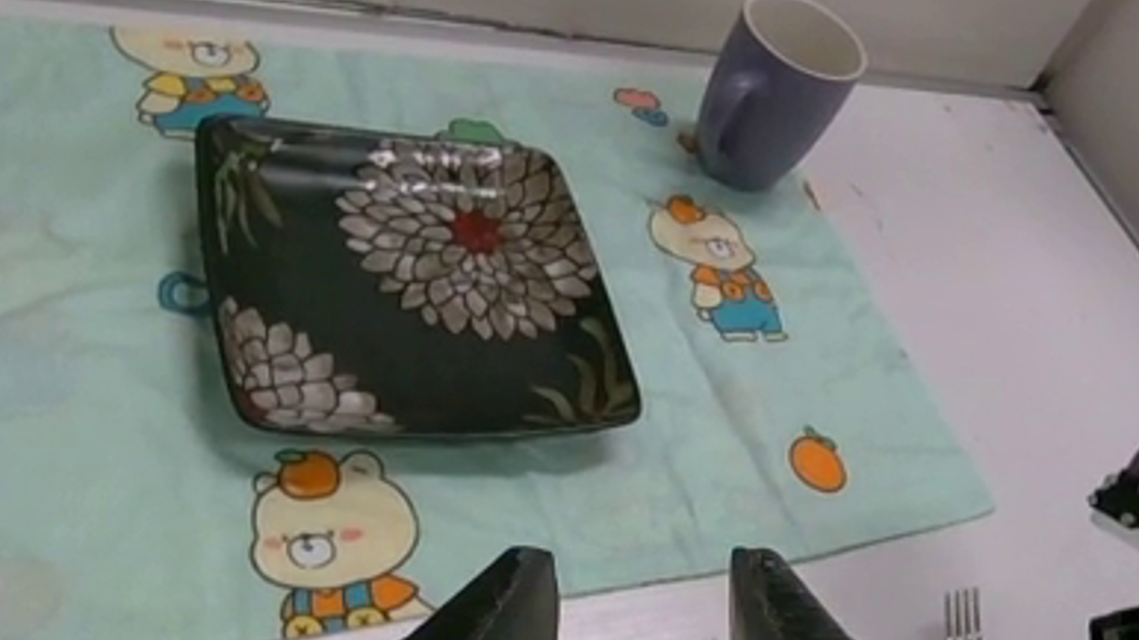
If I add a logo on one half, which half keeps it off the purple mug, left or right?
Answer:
Left
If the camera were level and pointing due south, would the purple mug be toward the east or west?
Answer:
West
